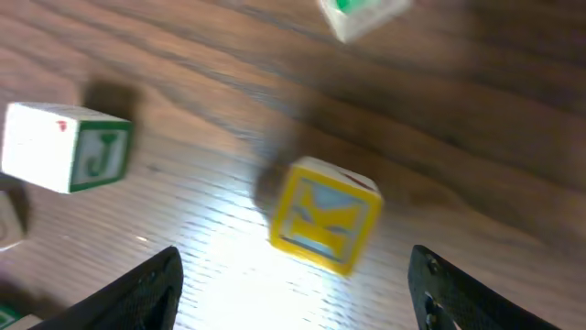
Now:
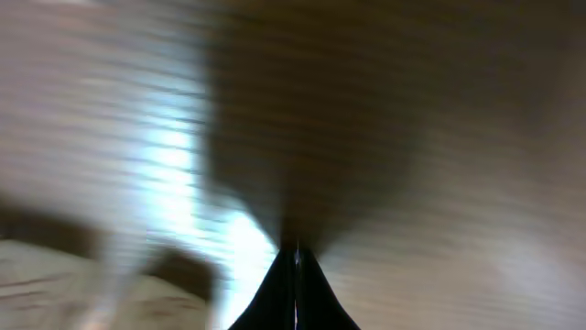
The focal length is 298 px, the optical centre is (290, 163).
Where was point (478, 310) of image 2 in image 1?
out of view
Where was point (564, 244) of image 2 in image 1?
out of view
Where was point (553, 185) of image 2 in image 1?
out of view
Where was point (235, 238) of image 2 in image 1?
out of view
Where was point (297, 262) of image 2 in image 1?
on the gripper
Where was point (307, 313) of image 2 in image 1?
on the gripper
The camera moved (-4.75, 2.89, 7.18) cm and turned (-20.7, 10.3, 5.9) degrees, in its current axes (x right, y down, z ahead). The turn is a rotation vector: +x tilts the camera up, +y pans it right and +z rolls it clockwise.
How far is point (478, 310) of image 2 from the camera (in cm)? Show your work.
Same point in image 1: out of view, so can't triangulate
Estimated depth ≈ 10.9 cm
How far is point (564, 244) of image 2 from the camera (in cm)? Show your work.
Same point in image 1: out of view, so can't triangulate
Estimated depth ≈ 9.5 cm
